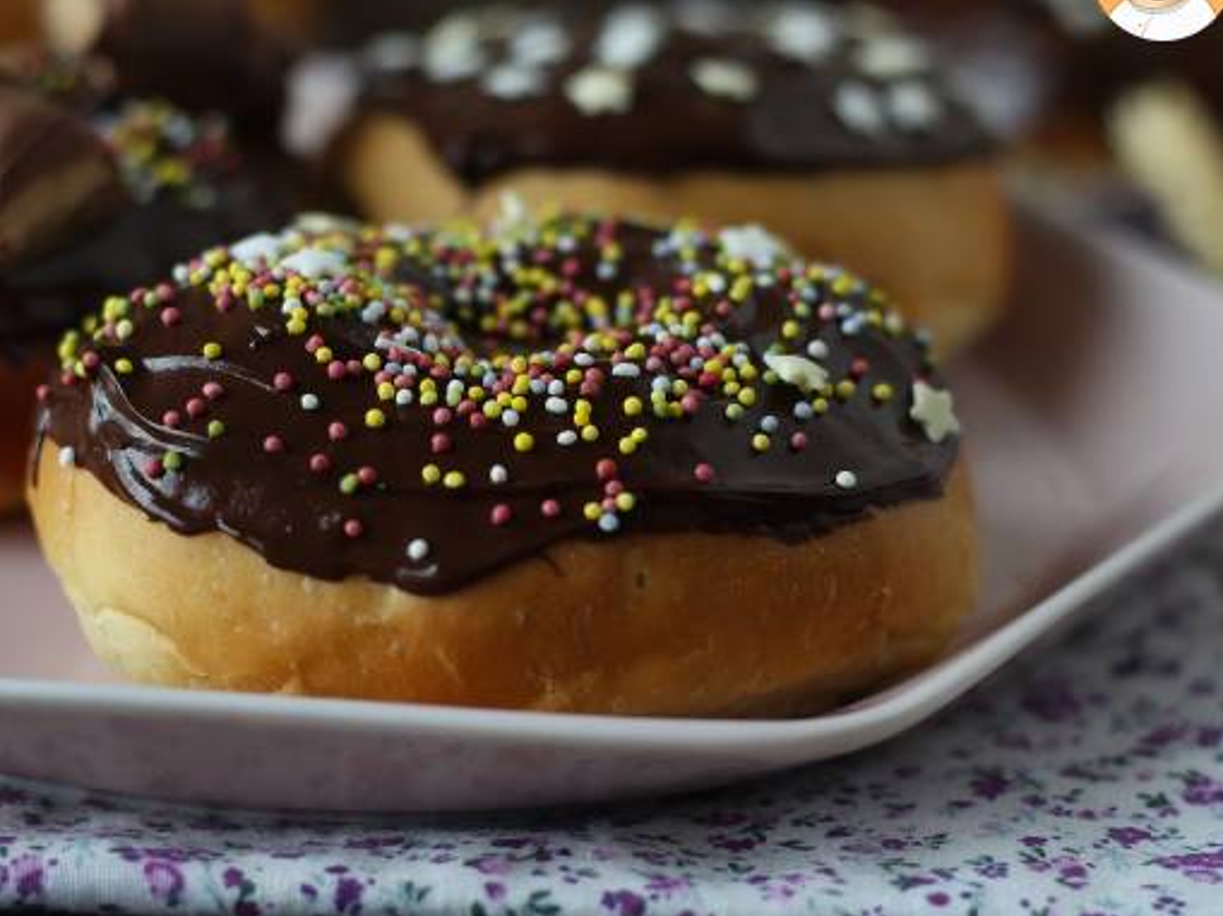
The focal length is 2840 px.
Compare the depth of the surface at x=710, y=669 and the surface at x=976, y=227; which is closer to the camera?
the surface at x=710, y=669
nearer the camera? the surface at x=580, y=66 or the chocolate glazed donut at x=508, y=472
the chocolate glazed donut at x=508, y=472
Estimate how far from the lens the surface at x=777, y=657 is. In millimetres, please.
approx. 265 millimetres
